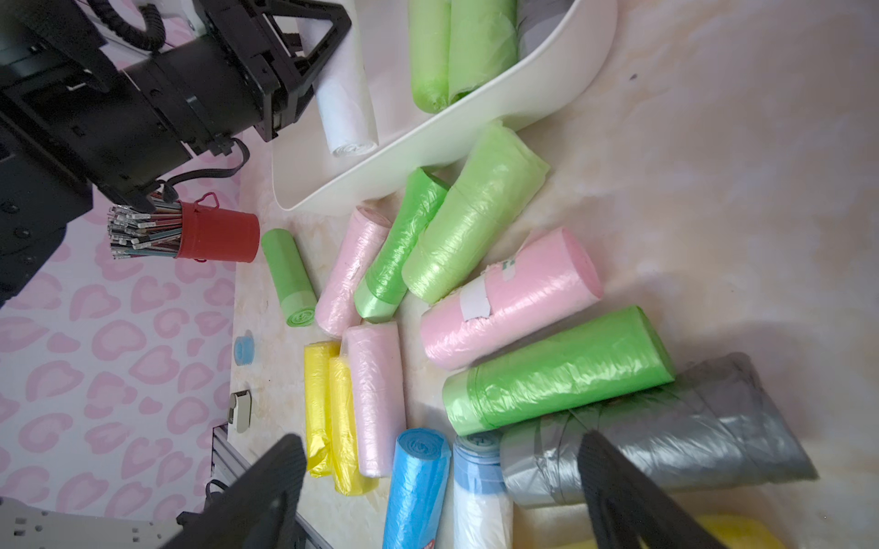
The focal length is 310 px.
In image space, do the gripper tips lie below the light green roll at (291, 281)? Yes
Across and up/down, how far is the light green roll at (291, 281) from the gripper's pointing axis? Left by 20.1 centimeters, down by 10.8 centimeters
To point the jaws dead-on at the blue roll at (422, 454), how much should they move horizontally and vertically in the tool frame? Left by 1.2 centimeters, down by 16.0 centimeters
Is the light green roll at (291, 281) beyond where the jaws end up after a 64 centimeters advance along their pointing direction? No
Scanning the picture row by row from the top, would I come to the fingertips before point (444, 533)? Yes
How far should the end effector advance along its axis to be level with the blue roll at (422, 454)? About 11.1 centimeters
